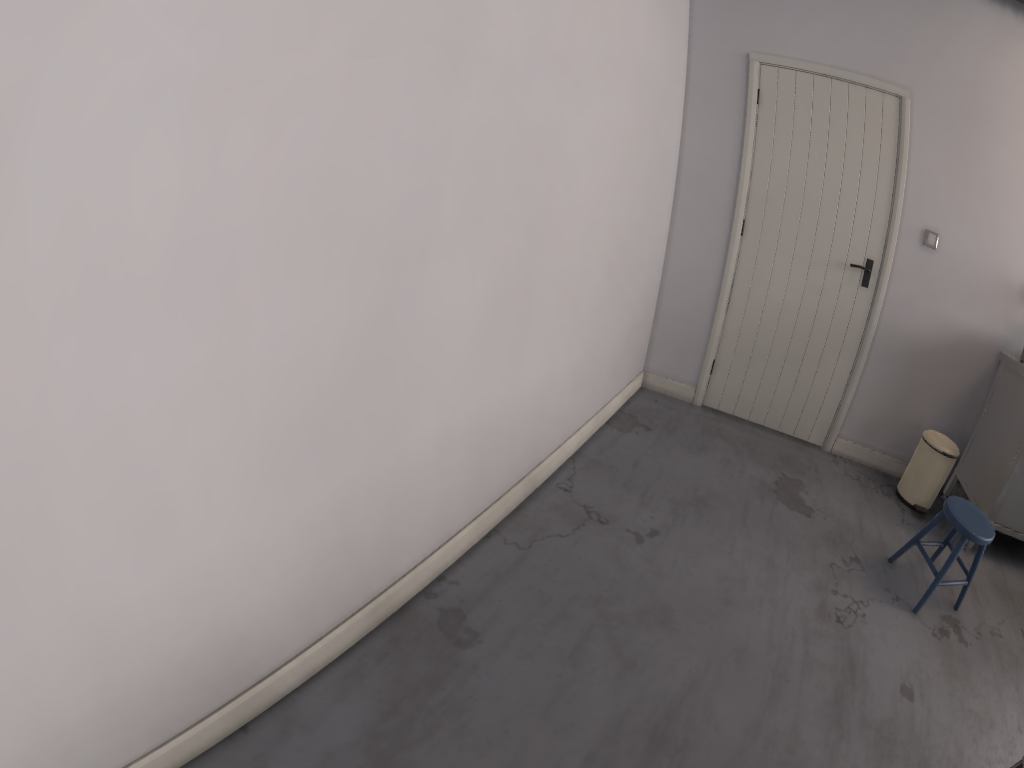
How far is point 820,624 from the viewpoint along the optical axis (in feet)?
3.133

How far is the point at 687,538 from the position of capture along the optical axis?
53.26 inches

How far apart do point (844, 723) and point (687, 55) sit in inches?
114.66

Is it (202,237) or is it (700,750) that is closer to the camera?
(202,237)

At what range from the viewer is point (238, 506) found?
0.567m

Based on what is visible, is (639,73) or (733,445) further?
(733,445)

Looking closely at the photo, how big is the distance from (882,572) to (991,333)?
1.455 meters

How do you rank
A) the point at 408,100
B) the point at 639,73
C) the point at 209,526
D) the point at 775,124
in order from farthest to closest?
the point at 775,124 → the point at 639,73 → the point at 408,100 → the point at 209,526

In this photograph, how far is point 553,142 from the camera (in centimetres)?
98.4

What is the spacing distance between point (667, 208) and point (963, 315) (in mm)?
1768

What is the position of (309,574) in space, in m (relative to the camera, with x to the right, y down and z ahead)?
(-0.408, 0.384, 0.735)

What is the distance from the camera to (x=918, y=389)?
1.546 meters

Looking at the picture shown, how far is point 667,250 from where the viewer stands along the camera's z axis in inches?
86.25

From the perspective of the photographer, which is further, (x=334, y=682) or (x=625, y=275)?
(x=625, y=275)

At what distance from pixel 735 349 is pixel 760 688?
177.4cm

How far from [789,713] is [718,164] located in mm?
2353

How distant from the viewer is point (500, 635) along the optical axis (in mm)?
981

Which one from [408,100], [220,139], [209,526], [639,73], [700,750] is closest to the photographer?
[220,139]

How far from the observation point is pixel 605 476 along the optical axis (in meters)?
1.671

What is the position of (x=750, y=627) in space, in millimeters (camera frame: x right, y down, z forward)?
(709, 724, 987)

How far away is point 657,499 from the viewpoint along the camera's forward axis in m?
1.550

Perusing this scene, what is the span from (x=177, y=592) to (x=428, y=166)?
0.851 metres

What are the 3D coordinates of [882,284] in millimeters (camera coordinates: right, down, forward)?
(1868, -502, 1539)
